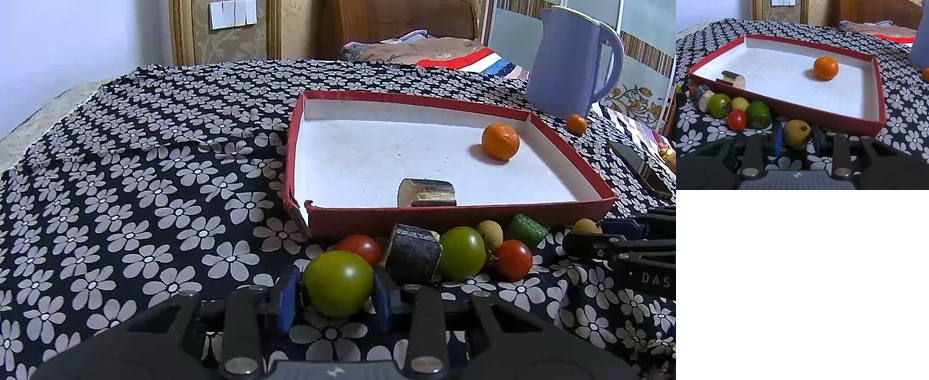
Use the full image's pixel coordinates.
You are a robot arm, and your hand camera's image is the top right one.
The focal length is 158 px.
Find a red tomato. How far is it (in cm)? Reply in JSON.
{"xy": [736, 120], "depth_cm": 17.6}
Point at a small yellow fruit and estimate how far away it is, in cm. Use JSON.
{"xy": [740, 103], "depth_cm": 19.7}
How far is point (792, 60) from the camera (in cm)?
33.6
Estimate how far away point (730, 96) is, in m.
0.217
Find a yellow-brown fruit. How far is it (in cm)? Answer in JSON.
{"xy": [797, 134], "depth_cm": 13.3}
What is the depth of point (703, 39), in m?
0.489
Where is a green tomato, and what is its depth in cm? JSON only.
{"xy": [719, 105], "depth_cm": 19.1}
